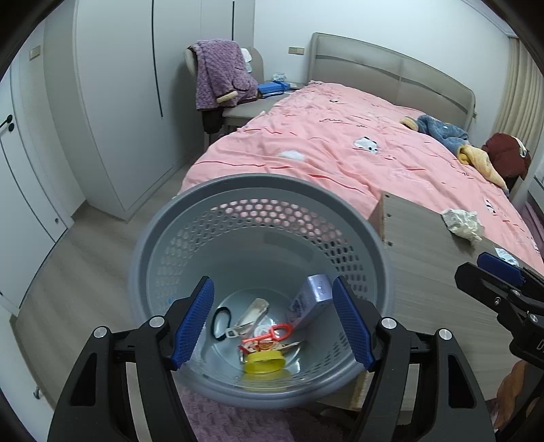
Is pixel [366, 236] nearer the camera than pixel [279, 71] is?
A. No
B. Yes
B
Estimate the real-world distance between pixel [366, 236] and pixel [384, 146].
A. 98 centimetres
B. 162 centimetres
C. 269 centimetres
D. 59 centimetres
D
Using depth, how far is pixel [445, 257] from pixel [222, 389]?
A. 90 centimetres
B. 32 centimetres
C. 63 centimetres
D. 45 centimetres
B
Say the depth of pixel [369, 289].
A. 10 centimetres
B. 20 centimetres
B
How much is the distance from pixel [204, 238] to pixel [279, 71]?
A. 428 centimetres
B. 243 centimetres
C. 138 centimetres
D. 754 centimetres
B
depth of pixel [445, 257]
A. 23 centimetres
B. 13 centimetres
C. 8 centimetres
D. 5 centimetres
A
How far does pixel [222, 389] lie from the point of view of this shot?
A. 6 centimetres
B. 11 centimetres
B
